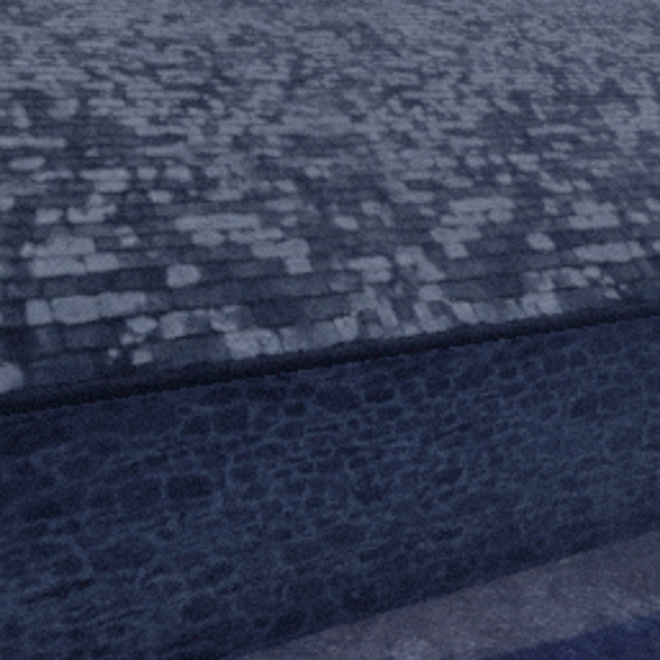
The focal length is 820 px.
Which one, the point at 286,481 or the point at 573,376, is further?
the point at 573,376

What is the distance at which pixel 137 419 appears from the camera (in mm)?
8081

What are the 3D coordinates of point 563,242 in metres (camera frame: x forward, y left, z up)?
(10.30, -2.98, 1.15)

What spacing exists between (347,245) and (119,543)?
3.71m

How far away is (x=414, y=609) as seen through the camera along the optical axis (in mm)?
9594

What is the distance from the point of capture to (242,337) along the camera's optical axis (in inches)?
327

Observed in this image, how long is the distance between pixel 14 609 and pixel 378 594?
3585mm

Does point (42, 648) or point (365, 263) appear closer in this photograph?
point (42, 648)

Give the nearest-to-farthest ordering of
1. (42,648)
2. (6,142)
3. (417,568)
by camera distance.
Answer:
1. (42,648)
2. (6,142)
3. (417,568)

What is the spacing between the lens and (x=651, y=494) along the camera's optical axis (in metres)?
10.8

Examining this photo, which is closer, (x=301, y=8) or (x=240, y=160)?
(x=240, y=160)

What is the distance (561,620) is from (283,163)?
19.0 feet

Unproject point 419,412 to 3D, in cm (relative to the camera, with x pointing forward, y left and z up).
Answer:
(927, -99, -79)

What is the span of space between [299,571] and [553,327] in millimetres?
3732

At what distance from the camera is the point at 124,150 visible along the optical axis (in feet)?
30.9

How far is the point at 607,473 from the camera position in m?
10.5

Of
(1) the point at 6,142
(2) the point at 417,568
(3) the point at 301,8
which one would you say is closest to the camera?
(1) the point at 6,142

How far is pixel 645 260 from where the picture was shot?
1050 centimetres

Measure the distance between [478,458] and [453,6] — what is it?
26.2ft

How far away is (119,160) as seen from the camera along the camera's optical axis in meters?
9.30

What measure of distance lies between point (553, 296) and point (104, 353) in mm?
5057

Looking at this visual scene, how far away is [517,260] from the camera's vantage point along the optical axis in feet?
32.5

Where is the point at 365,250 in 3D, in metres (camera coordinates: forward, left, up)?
(9.42, -0.43, 0.97)
